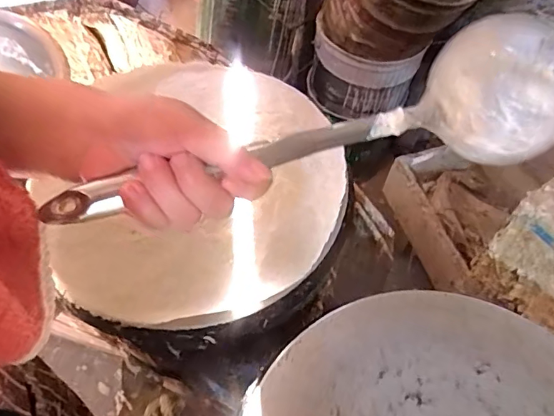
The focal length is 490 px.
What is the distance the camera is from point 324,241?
0.54m

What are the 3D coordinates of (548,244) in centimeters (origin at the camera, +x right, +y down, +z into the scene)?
(33.5, 4.5, 60.7)

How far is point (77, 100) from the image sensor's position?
0.944 feet

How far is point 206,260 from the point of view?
1.764 feet

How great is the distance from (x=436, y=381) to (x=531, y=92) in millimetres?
279

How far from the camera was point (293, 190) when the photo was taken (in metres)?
0.59

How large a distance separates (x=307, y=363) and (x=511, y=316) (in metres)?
0.22

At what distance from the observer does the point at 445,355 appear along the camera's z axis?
0.48 metres

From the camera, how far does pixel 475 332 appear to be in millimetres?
494

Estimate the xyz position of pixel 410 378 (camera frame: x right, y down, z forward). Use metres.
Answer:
(0.129, 0.164, 0.471)

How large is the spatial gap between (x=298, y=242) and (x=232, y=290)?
9.2cm

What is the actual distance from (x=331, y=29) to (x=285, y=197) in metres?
0.78

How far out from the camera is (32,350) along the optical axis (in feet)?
0.86

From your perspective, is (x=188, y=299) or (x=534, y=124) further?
(x=188, y=299)

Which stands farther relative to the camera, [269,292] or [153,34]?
[153,34]

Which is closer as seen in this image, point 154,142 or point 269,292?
point 154,142

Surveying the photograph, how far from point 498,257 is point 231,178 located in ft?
1.76

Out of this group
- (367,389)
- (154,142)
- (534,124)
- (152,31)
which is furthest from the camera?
(152,31)

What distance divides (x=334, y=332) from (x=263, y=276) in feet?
0.32

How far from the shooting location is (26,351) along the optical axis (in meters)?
0.26

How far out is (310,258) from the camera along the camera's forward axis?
536 millimetres

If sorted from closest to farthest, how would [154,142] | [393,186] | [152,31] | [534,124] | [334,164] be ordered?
[154,142], [534,124], [334,164], [152,31], [393,186]

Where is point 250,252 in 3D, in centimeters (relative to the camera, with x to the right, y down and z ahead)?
(-2.9, 4.9, 54.8)
